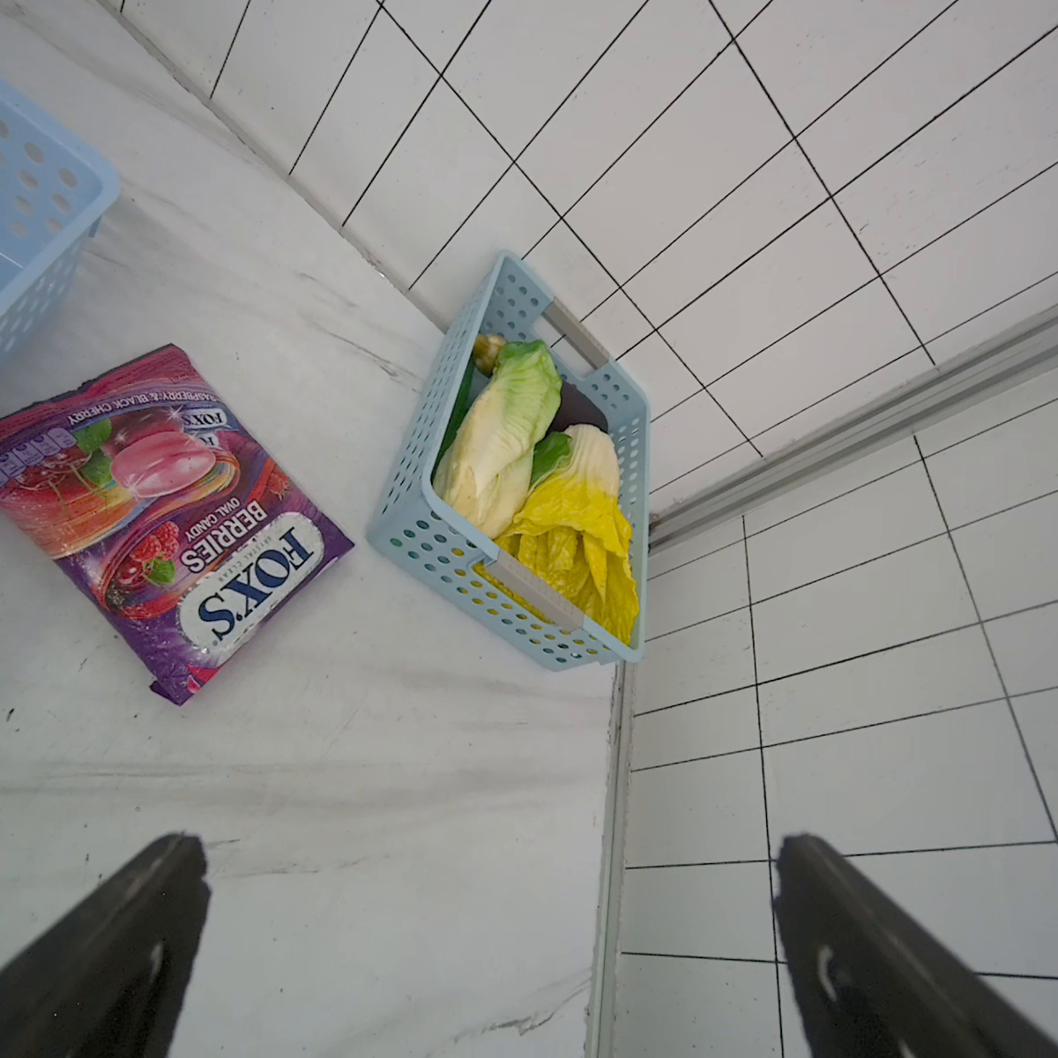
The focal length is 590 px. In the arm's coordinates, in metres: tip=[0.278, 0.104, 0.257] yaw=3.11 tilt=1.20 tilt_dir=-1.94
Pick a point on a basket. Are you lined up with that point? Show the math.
Basket: pixel (418, 531)
Going straight down, the gripper lands at: (116, 927)
Gap right in the picture ≈ 0.095 m
Gap up in the picture ≈ 0.203 m
Picture right, in the arm's axes = (cos(yaw), sin(yaw)) = (cos(3.11), sin(3.11)) = (-1.000, 0.032)
Picture up, in the arm's axes = (-sin(yaw), cos(yaw)) = (-0.032, -1.000)
Move = gap right × picture right + gap up × picture up = 0.095 × (-1.000, 0.032) + 0.203 × (-0.032, -1.000) = (-0.101, -0.200) m
Target = tip + move = (0.278, 0.104) + (-0.101, -0.200) = (0.177, -0.096) m
Length of the move = √((-0.101)² + (-0.200)²) = 0.224 m
Lined up (within 0.02 m)? 0.224 ≥ 0.02, so no
